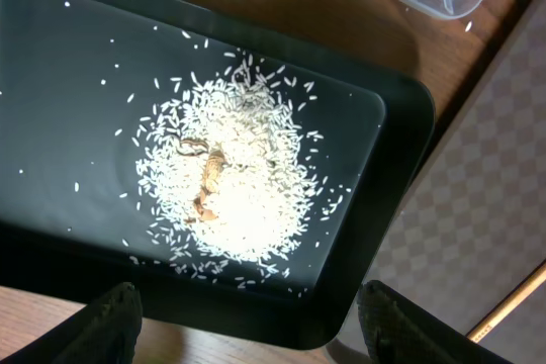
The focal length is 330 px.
<question>you're the gripper. is the black tray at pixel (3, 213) less than 40 cm from your fingertips?
(a) Yes (b) No</question>
<answer>(a)</answer>
